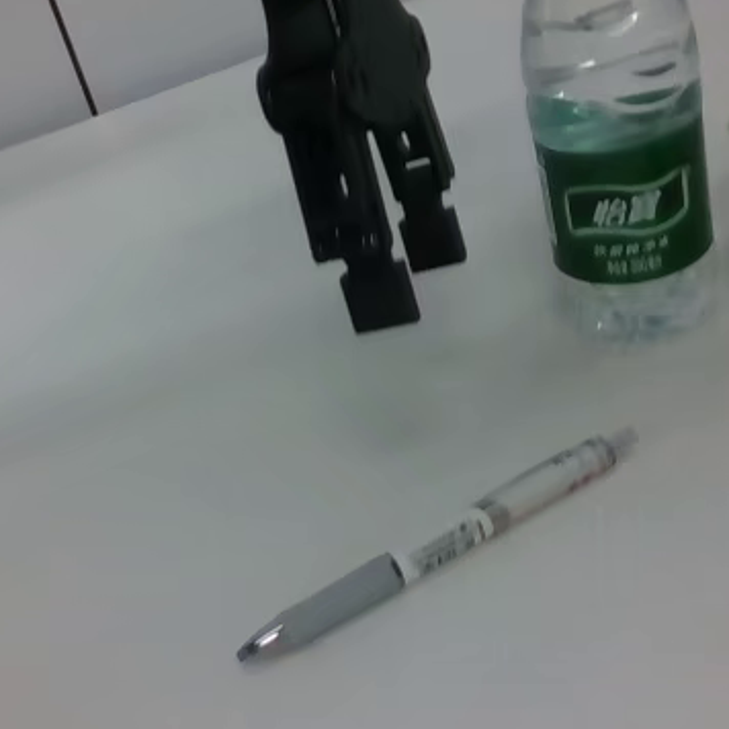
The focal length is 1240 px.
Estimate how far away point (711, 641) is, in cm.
34.2
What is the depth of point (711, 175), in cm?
57.3
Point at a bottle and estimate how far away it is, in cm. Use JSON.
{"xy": [619, 144], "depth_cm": 42.5}
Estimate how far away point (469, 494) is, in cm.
42.0
